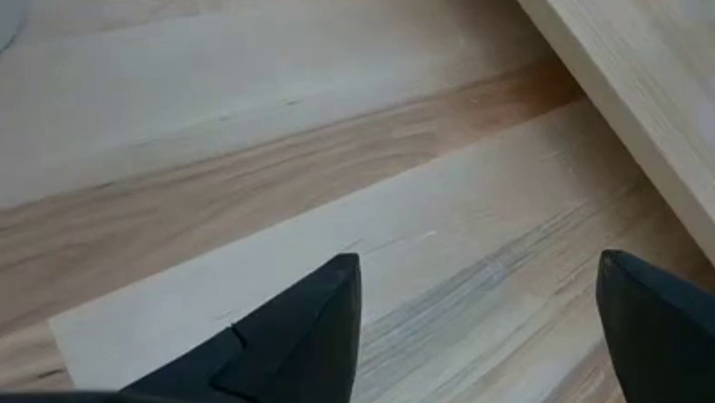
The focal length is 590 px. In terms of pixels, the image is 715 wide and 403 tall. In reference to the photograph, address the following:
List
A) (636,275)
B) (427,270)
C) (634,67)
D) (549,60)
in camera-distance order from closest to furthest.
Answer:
(636,275), (427,270), (634,67), (549,60)

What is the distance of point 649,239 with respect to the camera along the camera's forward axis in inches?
10.13

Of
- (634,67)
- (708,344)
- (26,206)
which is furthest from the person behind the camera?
(634,67)

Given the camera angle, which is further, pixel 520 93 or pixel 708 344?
pixel 520 93

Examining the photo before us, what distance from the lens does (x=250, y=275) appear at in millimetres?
193

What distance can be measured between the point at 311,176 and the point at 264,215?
2.4 centimetres

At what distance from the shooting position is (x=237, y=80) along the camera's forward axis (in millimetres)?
222

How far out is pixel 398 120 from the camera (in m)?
0.240

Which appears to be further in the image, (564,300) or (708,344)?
(564,300)

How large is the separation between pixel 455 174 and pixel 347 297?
0.154 m

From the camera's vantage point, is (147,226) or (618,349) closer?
(618,349)

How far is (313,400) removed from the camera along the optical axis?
3.10 inches

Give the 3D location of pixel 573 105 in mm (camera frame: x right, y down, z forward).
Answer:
(108, -48, 281)

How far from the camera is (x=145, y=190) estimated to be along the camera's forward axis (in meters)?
0.193

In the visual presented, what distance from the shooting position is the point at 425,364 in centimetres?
19.7

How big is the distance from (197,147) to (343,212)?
0.179ft

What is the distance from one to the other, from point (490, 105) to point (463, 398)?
130 millimetres

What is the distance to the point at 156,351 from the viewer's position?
0.572 feet

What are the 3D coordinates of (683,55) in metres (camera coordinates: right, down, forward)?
(0.151, -0.068, 0.252)

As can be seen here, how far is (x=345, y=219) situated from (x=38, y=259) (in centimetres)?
9.3

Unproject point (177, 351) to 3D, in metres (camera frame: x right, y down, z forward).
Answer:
(-0.051, 0.043, 0.176)

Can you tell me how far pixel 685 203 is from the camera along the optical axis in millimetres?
215

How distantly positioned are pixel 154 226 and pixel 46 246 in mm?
29
